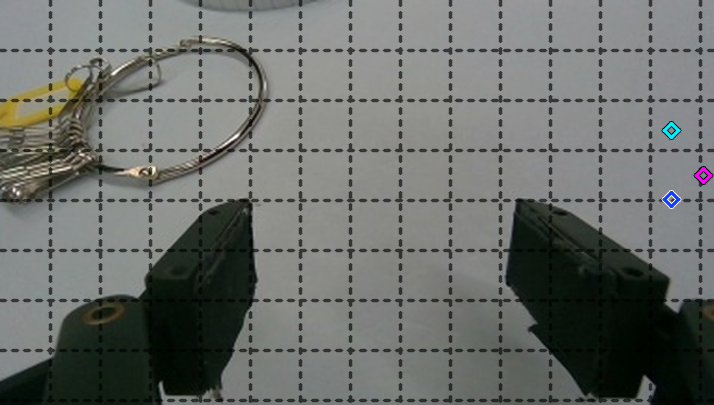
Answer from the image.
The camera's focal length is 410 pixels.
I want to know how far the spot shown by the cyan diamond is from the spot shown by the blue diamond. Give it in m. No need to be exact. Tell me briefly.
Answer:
Best guess: 0.03 m.
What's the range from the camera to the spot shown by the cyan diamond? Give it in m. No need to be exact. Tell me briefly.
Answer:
Maybe 0.15 m.
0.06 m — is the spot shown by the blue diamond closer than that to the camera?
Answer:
nope
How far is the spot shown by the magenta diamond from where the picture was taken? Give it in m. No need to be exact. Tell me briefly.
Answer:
Looks like 0.14 m.
